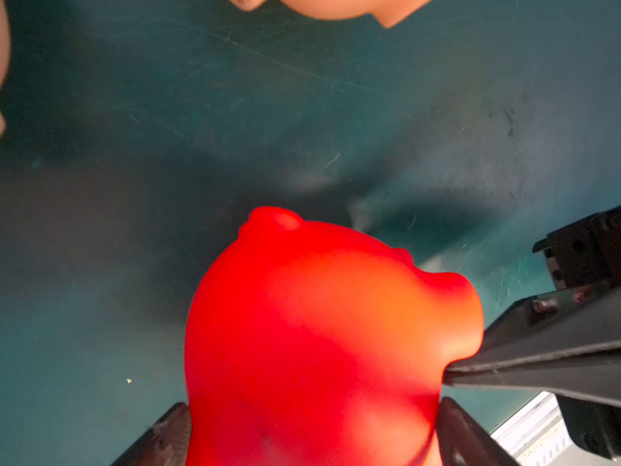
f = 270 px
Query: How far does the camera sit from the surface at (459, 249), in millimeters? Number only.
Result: 203
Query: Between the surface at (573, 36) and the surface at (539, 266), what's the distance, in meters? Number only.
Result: 0.163
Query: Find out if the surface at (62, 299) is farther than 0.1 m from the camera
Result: yep
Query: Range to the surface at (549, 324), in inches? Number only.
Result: 4.6
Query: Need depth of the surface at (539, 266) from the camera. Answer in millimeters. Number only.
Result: 237
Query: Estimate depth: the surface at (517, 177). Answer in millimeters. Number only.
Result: 202
